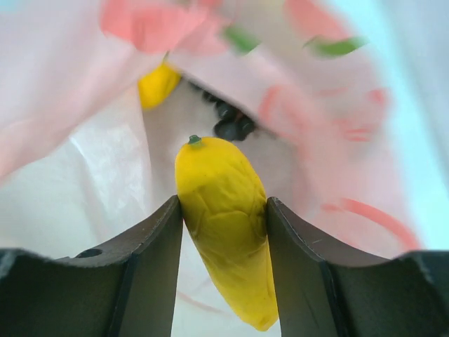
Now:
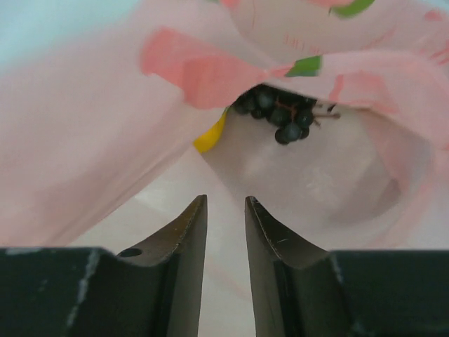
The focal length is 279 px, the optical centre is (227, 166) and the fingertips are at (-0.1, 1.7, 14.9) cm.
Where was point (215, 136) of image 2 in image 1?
[157, 96]
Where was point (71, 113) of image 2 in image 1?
out of view
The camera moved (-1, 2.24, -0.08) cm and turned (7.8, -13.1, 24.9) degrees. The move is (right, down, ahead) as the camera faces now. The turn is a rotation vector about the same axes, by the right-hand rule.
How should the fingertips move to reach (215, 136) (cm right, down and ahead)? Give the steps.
In image 1: (157, 96)
Lens distortion: small
Corrected for the turn = (157, 96) rotated by (-7.8, 13.1, -24.9) degrees = (207, 157)
Disparity in y = 157 - 136 = 21 px
Pixels from centre = 157 - 166 = -9 px
Depth = (focal length * move down - pixels from centre * move ahead) / disparity = (279 * 2.24 - (-9) * (-0.08)) / 21 = (624.96 - 0.72) / 21 = 624.24 / 21 = 29.7 cm
Right of the camera = (x - centre x) * depth / focal length = (215 - 227) * 29.7 / 279 = -1.3 cm
Down from the camera = (y - centre y) * depth / focal length = (136 - 166) * 29.7 / 279 = -3.2 cm
Offset = (right, down, depth) - fingertips = (-1.3, -3.2, 29.7) - (-0.1, 1.7, 14.9) = (-1.2, -4.9, 14.8) cm
Between the fingers? no
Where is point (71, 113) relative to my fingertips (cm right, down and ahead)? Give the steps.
In image 1: out of view, so can't triangulate
Depth by eye ~ 30.7 cm
Right of the camera = (x - centre x) * depth / focal length = (71 - 227) * 30.7 / 279 = -17.2 cm
Down from the camera = (y - centre y) * depth / focal length = (113 - 166) * 30.7 / 279 = -5.8 cm
Offset = (right, down, depth) - fingertips = (-17.2, -5.8, 30.7) - (-0.1, 1.7, 14.9) = (-17.1, -7.5, 15.8) cm
Between the fingers? no
